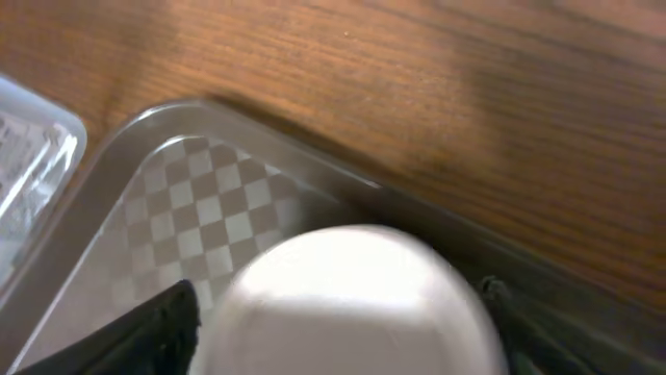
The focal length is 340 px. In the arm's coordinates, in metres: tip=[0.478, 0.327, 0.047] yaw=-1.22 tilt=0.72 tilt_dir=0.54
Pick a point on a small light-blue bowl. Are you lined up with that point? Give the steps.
Small light-blue bowl: at (354, 303)
Going straight down, the gripper lands at: (329, 310)
Gap right in the picture ≈ 0.010 m
Gap up in the picture ≈ 0.003 m
Picture right, in the arm's axes = (cos(yaw), sin(yaw)) = (cos(-1.22), sin(-1.22)) = (0.344, -0.939)
Picture up, in the arm's axes = (-sin(yaw), cos(yaw)) = (0.939, 0.344)
Move = gap right · picture right + gap up · picture up = 0.010 · (0.344, -0.939) + 0.003 · (0.939, 0.344) = (0.006, -0.008) m
Goal = tip + move = (0.478, 0.327) + (0.006, -0.008) = (0.484, 0.319) m
Length of the move = √(0.006² + (-0.008)²) = 0.010 m
Lined up (within 0.02 m)? 0.010 < 0.02, so yes
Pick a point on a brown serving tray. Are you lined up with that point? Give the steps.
Brown serving tray: at (199, 198)
Going straight down, the gripper lands at: (329, 310)
Gap right in the picture ≈ -0.074 m
Gap up in the picture ≈ 0.046 m
Picture right, in the arm's axes = (cos(yaw), sin(yaw)) = (cos(-1.22), sin(-1.22)) = (0.344, -0.939)
Picture up, in the arm's axes = (-sin(yaw), cos(yaw)) = (0.939, 0.344)
Move = gap right · picture right + gap up · picture up = -0.074 · (0.344, -0.939) + 0.046 · (0.939, 0.344) = (0.018, 0.085) m
Goal = tip + move = (0.478, 0.327) + (0.018, 0.085) = (0.496, 0.412) m
Length of the move = √(0.018² + 0.085²) = 0.087 m
Lined up (within 0.02 m)? 0.087 ≥ 0.02, so no
